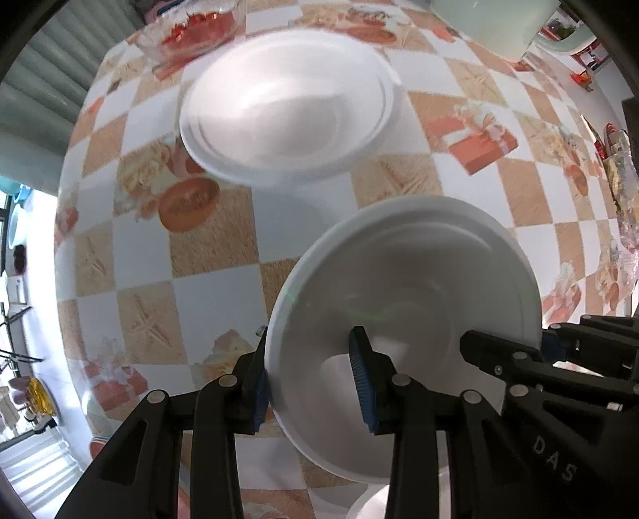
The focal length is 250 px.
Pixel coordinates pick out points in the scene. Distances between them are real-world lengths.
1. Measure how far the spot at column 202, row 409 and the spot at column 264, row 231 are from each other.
~11.2 cm
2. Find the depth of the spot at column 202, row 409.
~6.0 cm
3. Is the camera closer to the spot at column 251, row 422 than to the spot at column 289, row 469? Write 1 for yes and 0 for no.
1
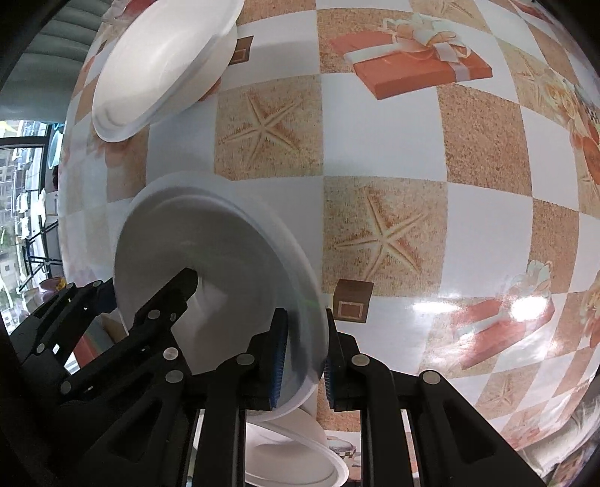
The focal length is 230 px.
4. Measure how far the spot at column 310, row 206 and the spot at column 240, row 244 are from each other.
~4.6 cm
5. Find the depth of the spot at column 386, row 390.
~6.0 cm
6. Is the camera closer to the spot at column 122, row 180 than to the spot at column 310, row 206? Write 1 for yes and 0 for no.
0
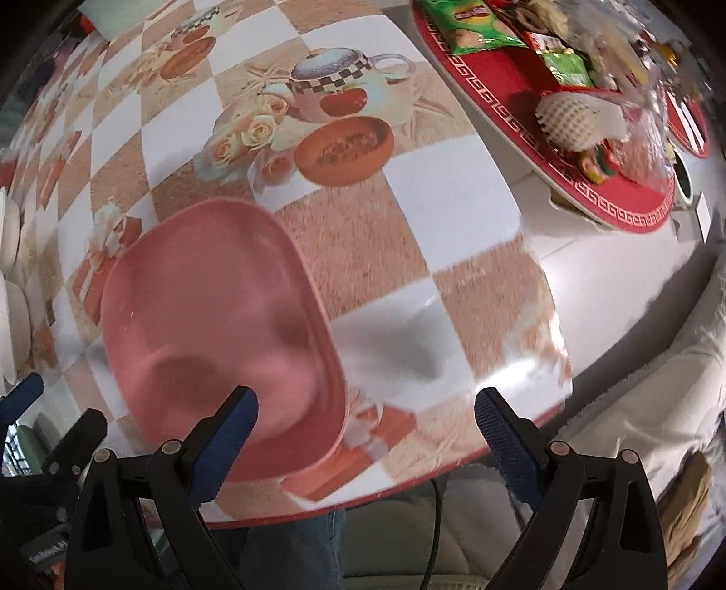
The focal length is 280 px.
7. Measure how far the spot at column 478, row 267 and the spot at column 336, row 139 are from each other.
~9.9 cm
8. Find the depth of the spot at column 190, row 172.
~12.8 cm
